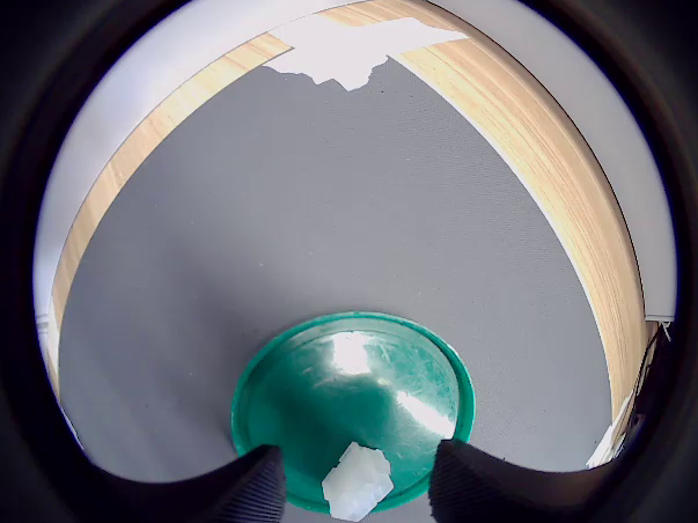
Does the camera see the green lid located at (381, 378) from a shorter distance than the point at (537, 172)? Yes.
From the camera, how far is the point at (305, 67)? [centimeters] 11.1 cm.
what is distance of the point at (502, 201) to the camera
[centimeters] 11.4 cm.
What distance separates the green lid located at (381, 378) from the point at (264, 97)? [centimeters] 11.2 cm.
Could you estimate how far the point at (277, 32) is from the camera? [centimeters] 11.2 cm.
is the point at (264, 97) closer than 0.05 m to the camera No.
